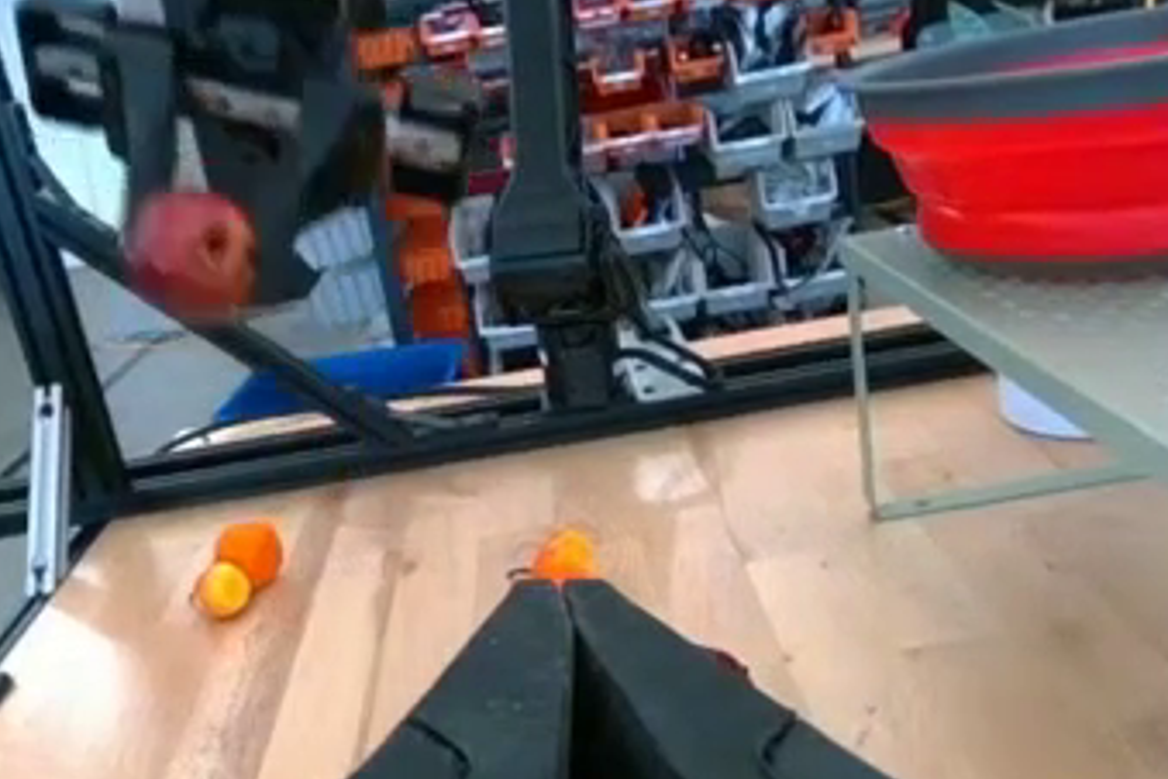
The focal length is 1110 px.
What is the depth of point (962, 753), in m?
0.417
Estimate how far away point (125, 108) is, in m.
0.423
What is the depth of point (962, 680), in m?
0.456
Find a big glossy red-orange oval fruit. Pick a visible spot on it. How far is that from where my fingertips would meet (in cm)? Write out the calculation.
Where the fingertips would meet: pixel (552, 621), depth: about 10.9 cm
Big glossy red-orange oval fruit: pixel (191, 243), depth: about 40.0 cm
Ahead = object depth - fingertip depth = 40.0 - 10.9 = 29.1 cm
Right of the fingertips: about -10.2 cm
Down from the fingertips: about -8.7 cm
Straight-line distance = sqrt(ahead^2 + right^2 + down^2) = sqrt(29.1^2 + (-10.2)^2 + (-8.7)^2) = 32.0 cm
